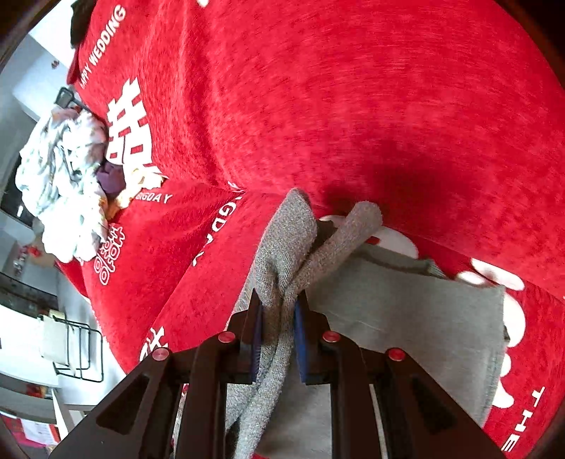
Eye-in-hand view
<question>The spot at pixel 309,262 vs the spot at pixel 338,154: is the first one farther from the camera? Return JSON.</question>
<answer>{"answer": false}</answer>
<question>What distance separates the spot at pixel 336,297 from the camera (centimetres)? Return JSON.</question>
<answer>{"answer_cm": 23.1}</answer>
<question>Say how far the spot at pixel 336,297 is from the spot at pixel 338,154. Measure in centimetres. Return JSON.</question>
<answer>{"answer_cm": 15.1}</answer>
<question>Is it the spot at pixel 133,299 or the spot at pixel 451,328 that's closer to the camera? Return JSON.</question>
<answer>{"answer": "spot at pixel 451,328"}</answer>
